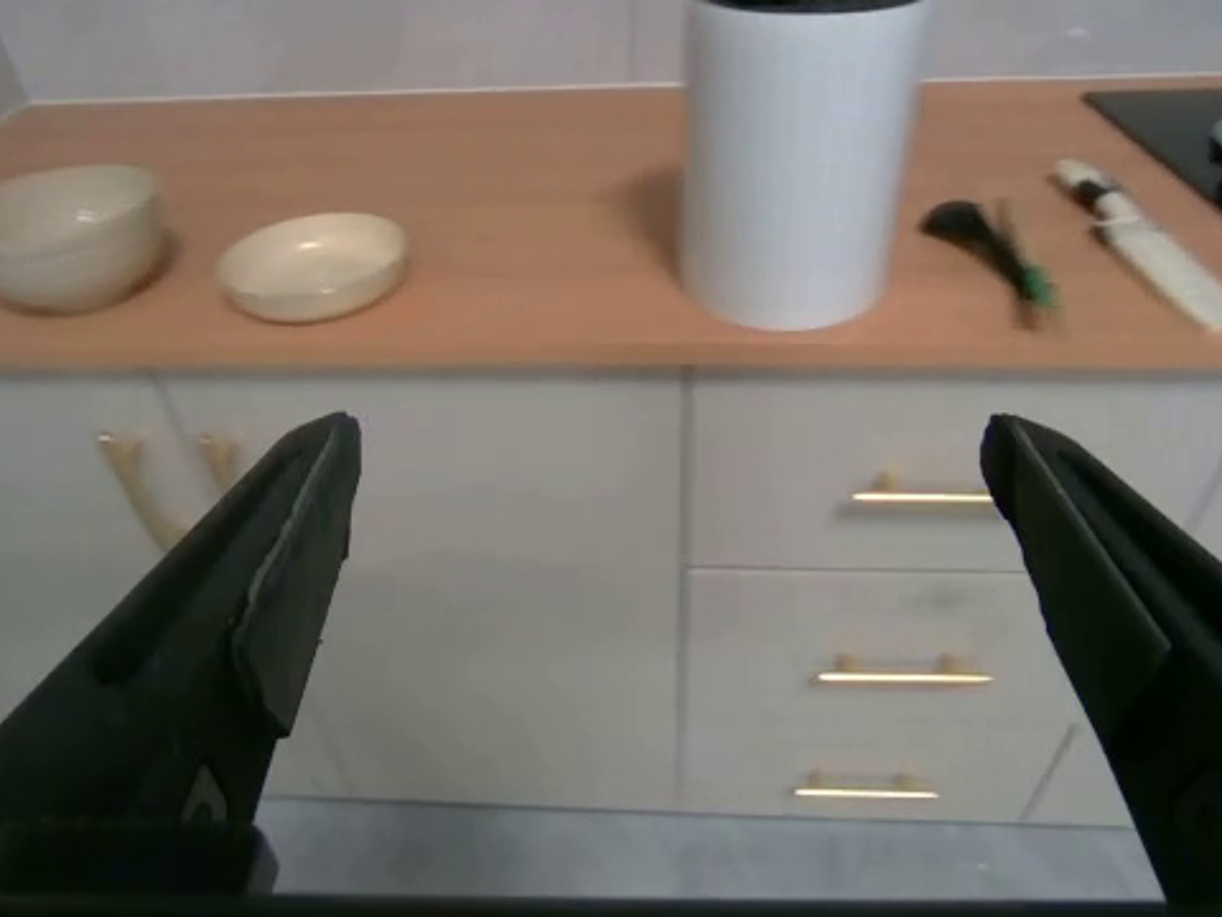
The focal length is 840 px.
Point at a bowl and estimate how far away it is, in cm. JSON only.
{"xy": [316, 266], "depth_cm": 61.1}
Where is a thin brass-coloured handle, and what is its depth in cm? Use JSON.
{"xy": [220, 449], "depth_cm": 60.1}
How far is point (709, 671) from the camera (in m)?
0.742
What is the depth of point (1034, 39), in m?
0.865
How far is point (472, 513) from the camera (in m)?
0.632
